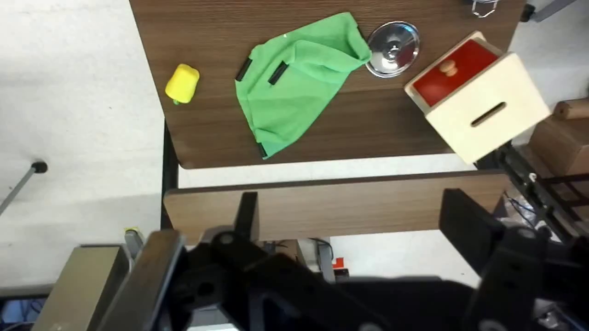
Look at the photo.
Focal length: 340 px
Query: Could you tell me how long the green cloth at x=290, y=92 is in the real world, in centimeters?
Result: Maybe 24.2 cm.
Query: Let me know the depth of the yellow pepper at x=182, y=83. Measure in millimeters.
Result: The yellow pepper at x=182, y=83 sits about 539 mm away.
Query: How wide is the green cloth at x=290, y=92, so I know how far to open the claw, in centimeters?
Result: roughly 15.3 cm
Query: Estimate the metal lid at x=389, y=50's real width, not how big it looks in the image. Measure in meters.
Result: That'd be about 0.083 m.
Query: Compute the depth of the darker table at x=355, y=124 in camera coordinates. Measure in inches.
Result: About 25.5 in from the camera.
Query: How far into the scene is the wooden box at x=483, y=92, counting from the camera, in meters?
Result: 0.489 m from the camera.
